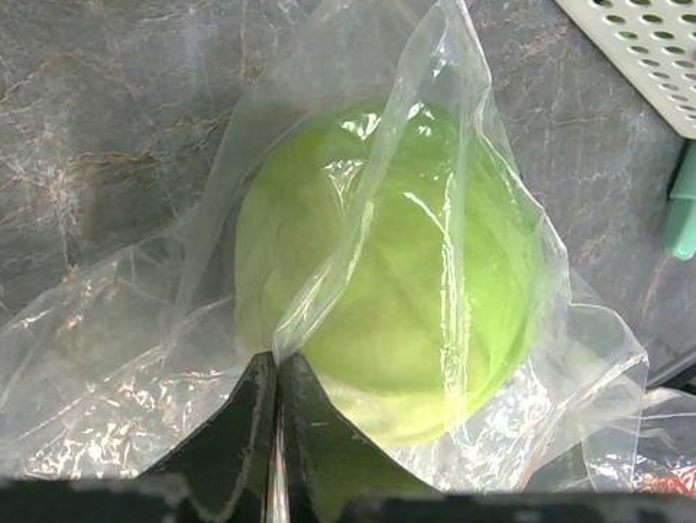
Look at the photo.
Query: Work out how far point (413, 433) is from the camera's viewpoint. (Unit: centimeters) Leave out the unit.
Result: 14.8
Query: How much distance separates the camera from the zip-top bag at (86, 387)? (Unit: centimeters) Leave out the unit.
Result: 17.6
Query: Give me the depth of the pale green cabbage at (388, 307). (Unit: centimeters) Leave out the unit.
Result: 14.0
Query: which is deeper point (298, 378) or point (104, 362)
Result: point (104, 362)
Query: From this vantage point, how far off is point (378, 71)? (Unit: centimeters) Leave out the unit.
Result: 22.9
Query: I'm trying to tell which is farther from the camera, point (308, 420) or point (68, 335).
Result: point (68, 335)
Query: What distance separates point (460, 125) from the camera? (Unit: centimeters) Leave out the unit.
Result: 16.0
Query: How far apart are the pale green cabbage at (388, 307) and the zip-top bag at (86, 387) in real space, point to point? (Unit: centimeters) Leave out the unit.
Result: 9.7
